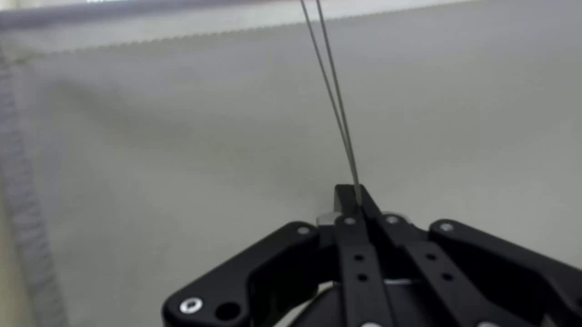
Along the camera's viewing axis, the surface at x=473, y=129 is 20.0 centimeters out.
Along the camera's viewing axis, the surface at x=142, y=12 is 16.1 centimeters out.
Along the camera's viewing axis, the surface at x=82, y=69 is 15.2 centimeters out.
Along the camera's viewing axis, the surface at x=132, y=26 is 16.0 centimeters out.
